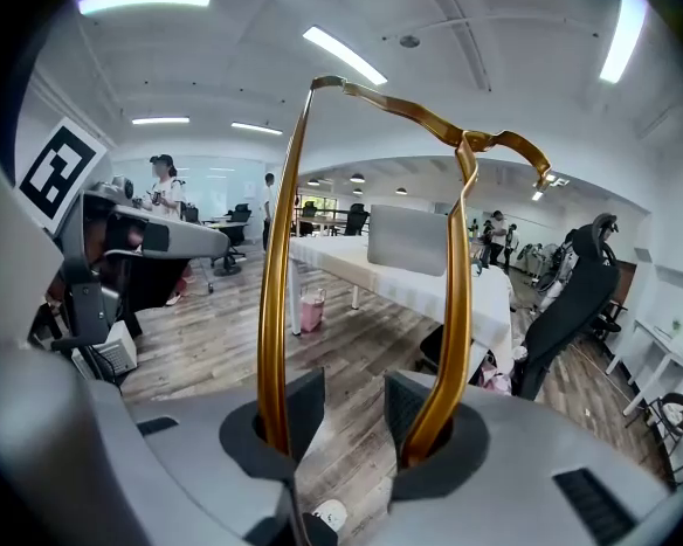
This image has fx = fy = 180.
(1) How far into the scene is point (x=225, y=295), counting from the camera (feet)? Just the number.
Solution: 6.9
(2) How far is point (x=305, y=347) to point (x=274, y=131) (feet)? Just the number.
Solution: 18.0
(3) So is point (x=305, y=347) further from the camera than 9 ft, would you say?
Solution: No
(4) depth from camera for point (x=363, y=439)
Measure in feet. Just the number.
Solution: 2.4
